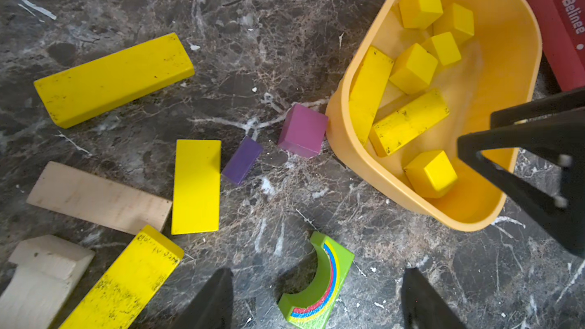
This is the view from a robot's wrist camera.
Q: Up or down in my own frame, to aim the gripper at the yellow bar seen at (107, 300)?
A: down
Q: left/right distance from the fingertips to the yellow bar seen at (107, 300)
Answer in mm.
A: left by 120 mm
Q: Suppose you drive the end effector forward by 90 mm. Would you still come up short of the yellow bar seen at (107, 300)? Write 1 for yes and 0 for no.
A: 0
